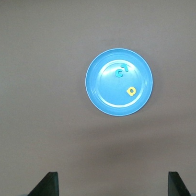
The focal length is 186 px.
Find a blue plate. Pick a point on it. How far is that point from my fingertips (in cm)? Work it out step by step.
Where the fingertips would meet: pixel (113, 175), depth ≈ 16.4 cm
Blue plate: pixel (110, 96), depth ≈ 56.6 cm
Ahead = object depth - fingertip depth = 56.6 - 16.4 = 40.2 cm
Right of the fingertips ≈ -3.6 cm
Down from the fingertips ≈ -9.0 cm
Total distance = √(ahead² + right² + down²) = √(40.2² + (-3.6)² + (-9.0)²) = 41.4 cm
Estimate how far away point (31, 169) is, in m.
0.60
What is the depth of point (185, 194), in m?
0.12
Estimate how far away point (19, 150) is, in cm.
59.3
